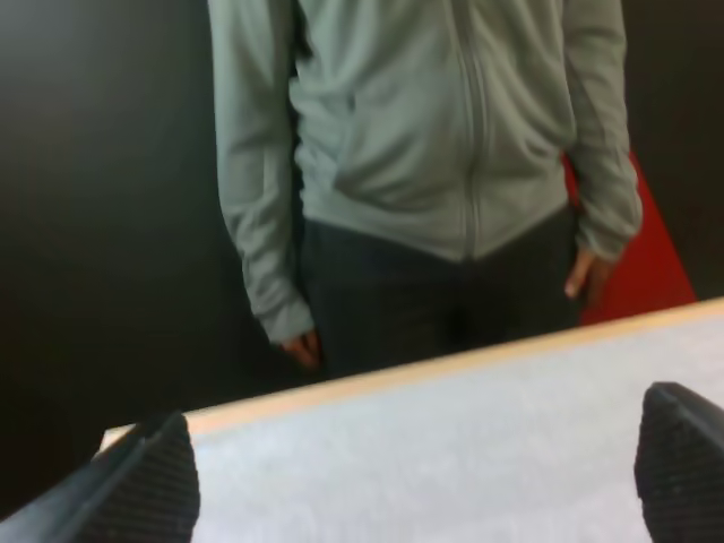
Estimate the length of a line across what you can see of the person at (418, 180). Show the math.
Real span ~ 55.0 cm
Edge pixels: (219, 191), (633, 169)
Apparent span = sqrt((633 - 219)**2 + (191 - 169)**2) = 415 px
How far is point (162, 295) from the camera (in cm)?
110.7
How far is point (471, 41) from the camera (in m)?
0.72
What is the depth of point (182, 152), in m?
1.02
